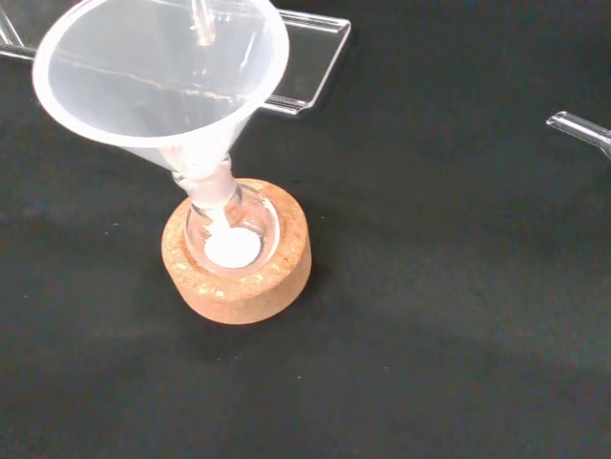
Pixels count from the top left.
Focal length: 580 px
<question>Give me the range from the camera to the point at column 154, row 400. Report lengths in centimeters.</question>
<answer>29.6 centimeters.</answer>
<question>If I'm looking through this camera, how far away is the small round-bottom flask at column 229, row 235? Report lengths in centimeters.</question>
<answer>29.8 centimeters.</answer>
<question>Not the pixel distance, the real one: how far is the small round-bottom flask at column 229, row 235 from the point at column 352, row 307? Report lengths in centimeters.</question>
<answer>7.8 centimeters.</answer>
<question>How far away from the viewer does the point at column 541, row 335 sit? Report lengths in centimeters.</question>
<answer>30.2 centimeters.</answer>
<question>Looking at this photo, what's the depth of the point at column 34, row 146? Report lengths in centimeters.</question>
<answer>40.5 centimeters.</answer>
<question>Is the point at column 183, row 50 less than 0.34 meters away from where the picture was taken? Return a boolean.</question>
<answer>True</answer>
